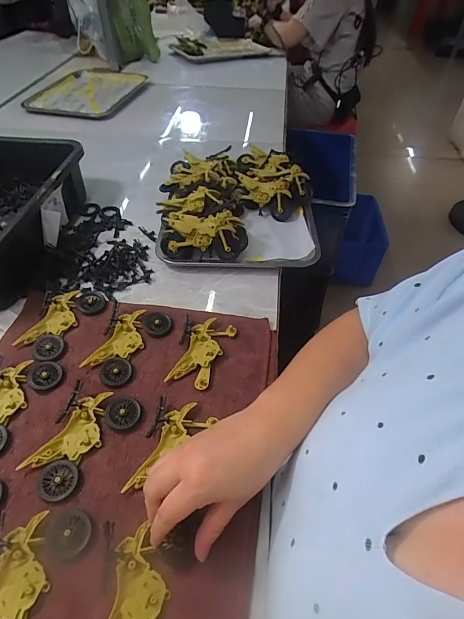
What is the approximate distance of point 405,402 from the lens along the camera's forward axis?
0.249m

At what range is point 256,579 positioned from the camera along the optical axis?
0.310 m

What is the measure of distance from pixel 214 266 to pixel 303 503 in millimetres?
374

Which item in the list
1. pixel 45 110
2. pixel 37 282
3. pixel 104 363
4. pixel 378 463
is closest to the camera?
pixel 378 463

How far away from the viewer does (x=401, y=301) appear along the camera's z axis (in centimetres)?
33.9

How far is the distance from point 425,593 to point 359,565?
40 mm

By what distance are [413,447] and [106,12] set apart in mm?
1673

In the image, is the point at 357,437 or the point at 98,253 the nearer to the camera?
the point at 357,437

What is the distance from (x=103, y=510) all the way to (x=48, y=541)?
48mm

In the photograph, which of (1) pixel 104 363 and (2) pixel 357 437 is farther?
(1) pixel 104 363

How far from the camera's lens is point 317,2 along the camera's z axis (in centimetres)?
140.3

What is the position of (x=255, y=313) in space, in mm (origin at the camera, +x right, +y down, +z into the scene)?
(33, 6, 523)

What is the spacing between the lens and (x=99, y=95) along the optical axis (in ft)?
3.712

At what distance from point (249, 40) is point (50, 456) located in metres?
1.785

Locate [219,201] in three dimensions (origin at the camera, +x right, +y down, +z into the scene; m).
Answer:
(-0.022, -0.184, 0.632)

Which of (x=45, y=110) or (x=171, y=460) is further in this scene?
(x=45, y=110)

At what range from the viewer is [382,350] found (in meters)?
0.323

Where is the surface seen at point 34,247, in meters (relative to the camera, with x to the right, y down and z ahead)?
(-0.304, -0.096, 0.572)

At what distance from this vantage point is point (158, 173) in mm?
798

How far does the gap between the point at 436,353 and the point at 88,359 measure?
36.7 centimetres

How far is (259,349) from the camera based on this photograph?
1.546 feet

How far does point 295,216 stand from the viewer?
2.215 feet

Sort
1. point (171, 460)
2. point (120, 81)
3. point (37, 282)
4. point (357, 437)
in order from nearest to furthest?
point (357, 437) < point (171, 460) < point (37, 282) < point (120, 81)
